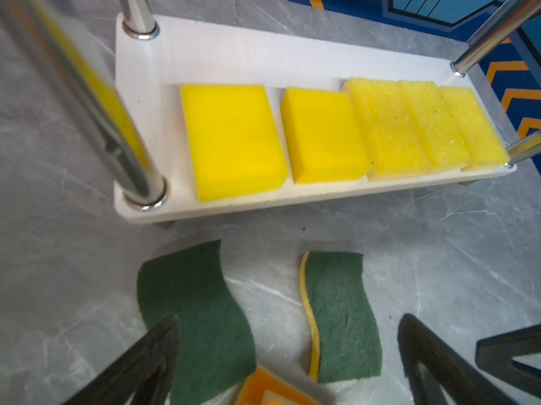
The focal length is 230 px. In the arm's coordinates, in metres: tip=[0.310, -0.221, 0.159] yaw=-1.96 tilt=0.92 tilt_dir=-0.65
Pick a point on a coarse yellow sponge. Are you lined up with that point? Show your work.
Coarse yellow sponge: at (490, 156)
Going straight down, the gripper lands at: (243, 316)
Error right in the image ≈ 0.288 m
Error up in the image ≈ 0.169 m
Image right, in the arm's axes = (cos(yaw), sin(yaw)) = (cos(-1.96), sin(-1.96)) = (-0.379, -0.925)
Image up, in the arm's axes = (-sin(yaw), cos(yaw)) = (0.925, -0.379)
Move = error right × image right + error up × image up = 0.288 × (-0.379, -0.925) + 0.169 × (0.925, -0.379) = (0.047, -0.330) m
Target = tip + move = (0.310, -0.221) + (0.047, -0.330) = (0.357, -0.551) m
Distance to move = √(0.047² + (-0.330)²) = 0.333 m
Lined up (within 0.02 m)? 0.333 ≥ 0.02, so no
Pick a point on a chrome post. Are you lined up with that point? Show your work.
Chrome post: at (44, 26)
Going straight down, the gripper lands at: (243, 316)
Error right in the image ≈ -0.083 m
Error up in the image ≈ 0.072 m
Image right, in the arm's axes = (cos(yaw), sin(yaw)) = (cos(-1.96), sin(-1.96)) = (-0.379, -0.925)
Image up, in the arm's axes = (-sin(yaw), cos(yaw)) = (0.925, -0.379)
Move = error right × image right + error up × image up = -0.083 × (-0.379, -0.925) + 0.072 × (0.925, -0.379) = (0.098, 0.049) m
Target = tip + move = (0.310, -0.221) + (0.098, 0.049) = (0.408, -0.172) m
Distance to move = √(0.098² + 0.049²) = 0.110 m
Lined up (within 0.02 m)? 0.110 ≥ 0.02, so no
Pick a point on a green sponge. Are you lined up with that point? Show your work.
Green sponge: at (346, 346)
Going straight down, the gripper lands at: (243, 316)
Error right in the image ≈ 0.099 m
Error up in the image ≈ -0.026 m
Image right, in the arm's axes = (cos(yaw), sin(yaw)) = (cos(-1.96), sin(-1.96)) = (-0.379, -0.925)
Image up, in the arm's axes = (-sin(yaw), cos(yaw)) = (0.925, -0.379)
Move = error right × image right + error up × image up = 0.099 × (-0.379, -0.925) + (-0.026) × (0.925, -0.379) = (-0.062, -0.082) m
Target = tip + move = (0.310, -0.221) + (-0.062, -0.082) = (0.248, -0.303) m
Distance to move = √((-0.062)² + (-0.082)²) = 0.103 m
Lined up (within 0.02 m)? 0.103 ≥ 0.02, so no
